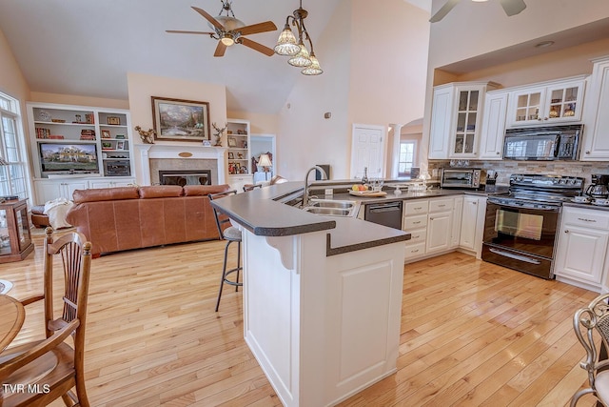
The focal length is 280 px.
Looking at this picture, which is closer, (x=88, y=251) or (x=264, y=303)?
(x=88, y=251)

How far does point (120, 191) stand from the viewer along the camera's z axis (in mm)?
3711

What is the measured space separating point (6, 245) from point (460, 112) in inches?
249

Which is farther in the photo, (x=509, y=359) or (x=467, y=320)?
(x=467, y=320)

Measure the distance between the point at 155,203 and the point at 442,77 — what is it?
4583 millimetres

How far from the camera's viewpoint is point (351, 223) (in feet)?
6.06

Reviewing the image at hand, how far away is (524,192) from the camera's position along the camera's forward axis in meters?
3.57

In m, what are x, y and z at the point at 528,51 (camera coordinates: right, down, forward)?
(2.81, -1.90, 3.46)

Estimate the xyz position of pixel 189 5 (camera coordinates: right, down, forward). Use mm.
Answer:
(-2127, -3672, 5121)

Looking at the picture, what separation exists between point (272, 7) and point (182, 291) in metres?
5.72

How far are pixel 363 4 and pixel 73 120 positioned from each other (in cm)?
717

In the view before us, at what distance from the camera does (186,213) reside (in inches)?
161

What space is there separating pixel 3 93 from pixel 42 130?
56.5 inches

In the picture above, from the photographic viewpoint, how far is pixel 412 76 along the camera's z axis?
6930 mm

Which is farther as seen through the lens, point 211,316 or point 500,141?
point 500,141

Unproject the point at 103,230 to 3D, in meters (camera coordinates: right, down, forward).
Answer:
(-2.66, 0.35, 3.65)

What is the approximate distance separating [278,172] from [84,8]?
5.83 m

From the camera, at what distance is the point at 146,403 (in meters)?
1.53

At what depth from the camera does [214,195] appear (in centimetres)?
251

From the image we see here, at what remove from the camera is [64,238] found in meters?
1.38

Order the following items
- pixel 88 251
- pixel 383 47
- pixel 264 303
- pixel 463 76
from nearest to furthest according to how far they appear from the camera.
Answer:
pixel 88 251, pixel 264 303, pixel 463 76, pixel 383 47

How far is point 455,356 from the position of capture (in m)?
1.89

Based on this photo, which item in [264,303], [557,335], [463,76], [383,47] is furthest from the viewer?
[383,47]
